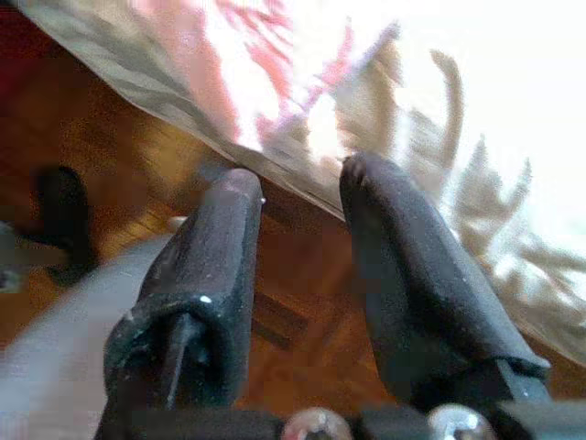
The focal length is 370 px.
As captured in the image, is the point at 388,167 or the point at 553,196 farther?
the point at 553,196

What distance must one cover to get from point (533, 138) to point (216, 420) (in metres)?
0.272

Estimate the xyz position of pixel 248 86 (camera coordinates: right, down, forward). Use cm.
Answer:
(-2.5, -7.8, 21.9)

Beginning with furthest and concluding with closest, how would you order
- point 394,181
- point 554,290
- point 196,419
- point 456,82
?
point 554,290 > point 456,82 > point 394,181 > point 196,419

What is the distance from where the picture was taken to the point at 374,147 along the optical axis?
0.824ft

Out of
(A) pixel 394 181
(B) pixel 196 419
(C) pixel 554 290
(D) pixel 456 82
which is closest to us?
(B) pixel 196 419

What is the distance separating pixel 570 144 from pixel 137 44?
1.001 ft

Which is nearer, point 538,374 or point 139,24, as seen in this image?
point 538,374

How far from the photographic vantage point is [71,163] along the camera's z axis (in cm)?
64.8

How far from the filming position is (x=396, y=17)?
21.3cm

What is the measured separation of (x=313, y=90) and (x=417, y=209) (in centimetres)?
18.5

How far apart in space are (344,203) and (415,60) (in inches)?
6.63

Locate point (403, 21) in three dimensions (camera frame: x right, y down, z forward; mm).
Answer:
(67, -116, 214)

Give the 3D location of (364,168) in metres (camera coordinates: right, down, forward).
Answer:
(0.017, -0.011, 0.084)

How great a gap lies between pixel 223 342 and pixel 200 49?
196 millimetres

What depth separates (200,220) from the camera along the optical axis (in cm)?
6.9

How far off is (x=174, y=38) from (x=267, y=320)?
0.595 m

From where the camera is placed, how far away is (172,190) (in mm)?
663

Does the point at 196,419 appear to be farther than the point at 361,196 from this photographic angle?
No

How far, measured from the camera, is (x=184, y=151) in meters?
0.655

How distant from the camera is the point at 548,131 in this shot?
0.794ft

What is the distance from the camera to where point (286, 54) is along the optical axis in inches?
8.35

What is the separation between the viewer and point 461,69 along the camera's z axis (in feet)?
0.739
